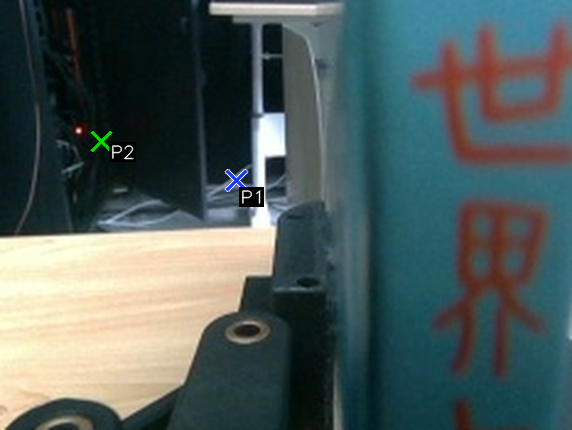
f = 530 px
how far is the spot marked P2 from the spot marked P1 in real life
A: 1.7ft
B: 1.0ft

A

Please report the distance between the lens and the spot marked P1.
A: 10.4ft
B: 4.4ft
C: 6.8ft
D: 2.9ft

C

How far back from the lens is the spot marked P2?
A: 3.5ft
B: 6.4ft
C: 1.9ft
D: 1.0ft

B

